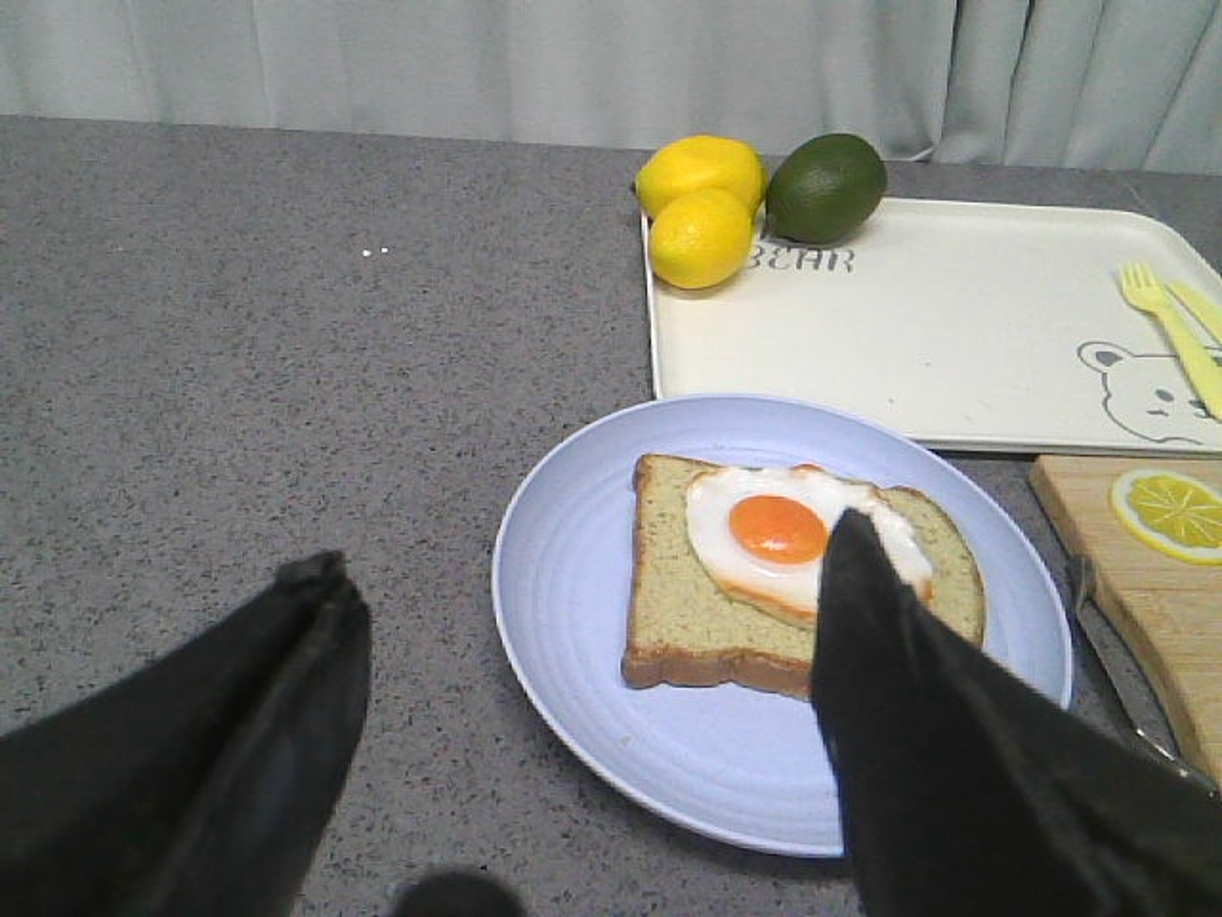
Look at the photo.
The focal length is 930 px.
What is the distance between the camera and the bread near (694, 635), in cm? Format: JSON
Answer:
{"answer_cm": 35.5}
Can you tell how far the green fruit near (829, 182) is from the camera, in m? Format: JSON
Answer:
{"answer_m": 0.602}
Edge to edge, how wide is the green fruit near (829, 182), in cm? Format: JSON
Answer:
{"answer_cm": 7.5}
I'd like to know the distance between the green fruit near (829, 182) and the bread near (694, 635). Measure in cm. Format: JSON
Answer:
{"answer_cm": 35.6}
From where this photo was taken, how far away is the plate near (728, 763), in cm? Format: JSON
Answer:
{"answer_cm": 34.3}
